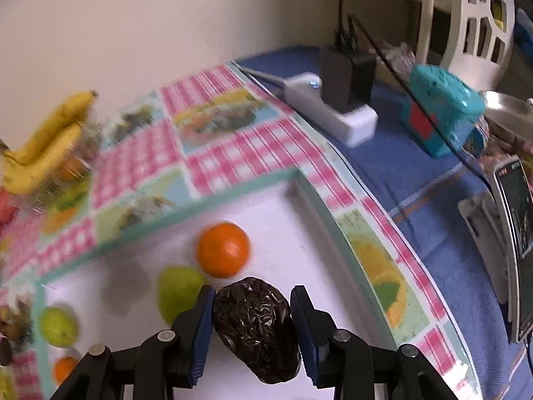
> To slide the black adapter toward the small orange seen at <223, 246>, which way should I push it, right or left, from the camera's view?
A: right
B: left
B
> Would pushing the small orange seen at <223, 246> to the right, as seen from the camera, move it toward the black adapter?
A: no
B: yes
B
